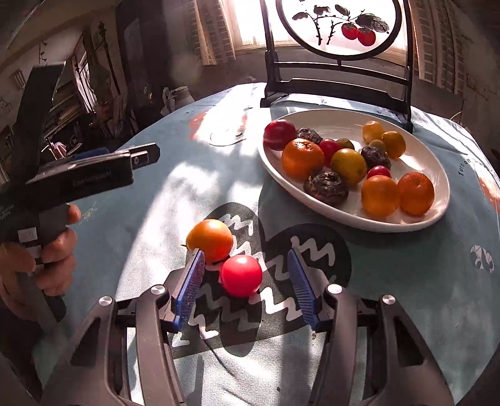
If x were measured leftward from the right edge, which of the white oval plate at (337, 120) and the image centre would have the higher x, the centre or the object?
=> the centre
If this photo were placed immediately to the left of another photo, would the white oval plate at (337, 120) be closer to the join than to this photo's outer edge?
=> yes
